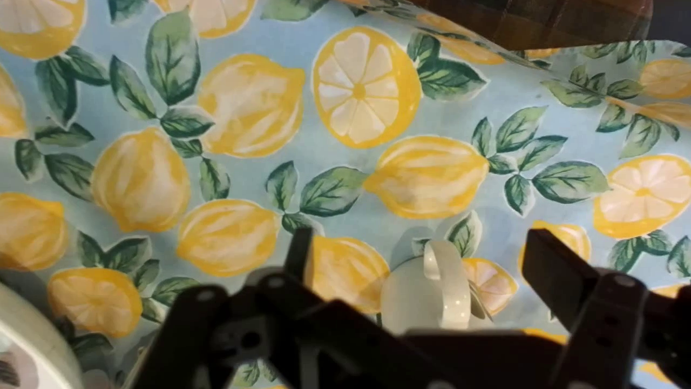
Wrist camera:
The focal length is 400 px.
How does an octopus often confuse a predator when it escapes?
It squirts a cloud of dark ink into the water.
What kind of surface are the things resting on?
They are on a light blue cloth printed with lemons and leaves.
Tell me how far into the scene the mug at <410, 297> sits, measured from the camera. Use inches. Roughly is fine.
That's 12 in.
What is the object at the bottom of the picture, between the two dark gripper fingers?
It is a white mug with its handle facing the camera.
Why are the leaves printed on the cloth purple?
They aren't purple; they're green.
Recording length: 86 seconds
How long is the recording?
86 seconds
